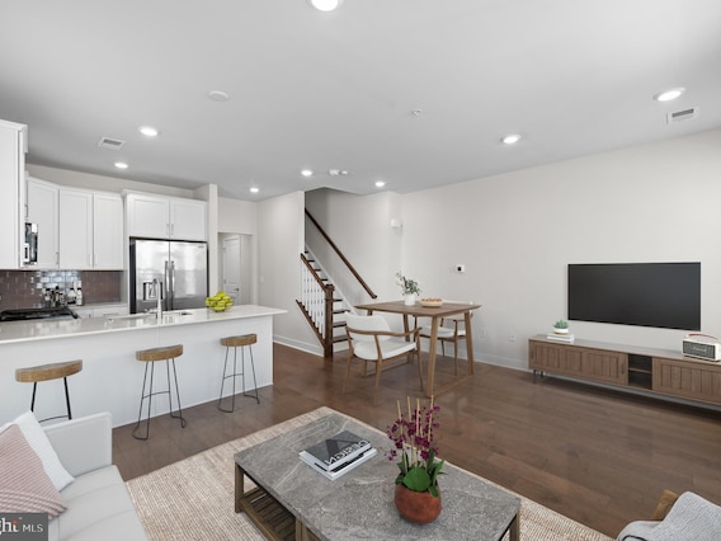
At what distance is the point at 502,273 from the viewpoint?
491 centimetres

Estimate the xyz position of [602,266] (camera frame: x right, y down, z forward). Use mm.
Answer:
(2847, -52, 4036)

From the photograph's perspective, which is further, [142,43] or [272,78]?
[272,78]

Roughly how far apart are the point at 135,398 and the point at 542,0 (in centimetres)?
425

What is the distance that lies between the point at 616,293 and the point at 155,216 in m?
6.18

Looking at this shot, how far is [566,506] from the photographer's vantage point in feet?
6.64

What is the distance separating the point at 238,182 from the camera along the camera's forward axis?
5.33 meters

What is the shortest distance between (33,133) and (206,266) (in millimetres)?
2539

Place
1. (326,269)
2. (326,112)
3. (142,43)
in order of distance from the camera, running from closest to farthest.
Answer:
(142,43) → (326,112) → (326,269)

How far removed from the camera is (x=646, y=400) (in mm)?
3628

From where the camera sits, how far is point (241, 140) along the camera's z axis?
3590 millimetres

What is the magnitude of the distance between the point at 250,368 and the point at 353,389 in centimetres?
122

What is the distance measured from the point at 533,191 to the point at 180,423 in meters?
4.85

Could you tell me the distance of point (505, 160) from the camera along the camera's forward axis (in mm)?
4267

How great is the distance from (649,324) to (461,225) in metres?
2.61

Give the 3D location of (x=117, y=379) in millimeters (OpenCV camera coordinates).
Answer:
(-2212, 990, 3213)

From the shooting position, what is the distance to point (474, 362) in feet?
16.7

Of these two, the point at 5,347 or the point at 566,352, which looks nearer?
the point at 5,347

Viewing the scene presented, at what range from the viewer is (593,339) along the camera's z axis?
4.13 meters

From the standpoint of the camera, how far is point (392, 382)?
426cm

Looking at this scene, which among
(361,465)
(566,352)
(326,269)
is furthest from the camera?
(326,269)

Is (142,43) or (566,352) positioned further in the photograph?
(566,352)

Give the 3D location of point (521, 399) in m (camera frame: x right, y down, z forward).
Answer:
(1.71, 1.37, 3.67)
